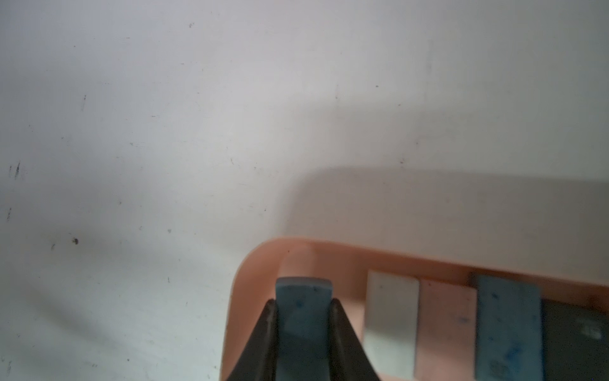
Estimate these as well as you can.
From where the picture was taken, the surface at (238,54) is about 15.8 centimetres away.
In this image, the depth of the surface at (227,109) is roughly 15.4 centimetres.
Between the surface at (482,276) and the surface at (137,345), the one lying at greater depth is the surface at (137,345).
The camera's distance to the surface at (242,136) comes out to 14.8 centimetres.
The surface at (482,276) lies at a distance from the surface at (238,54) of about 19.6 centimetres.
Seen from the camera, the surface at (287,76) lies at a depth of 14.7 centimetres.
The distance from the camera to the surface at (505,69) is 11.9 centimetres.
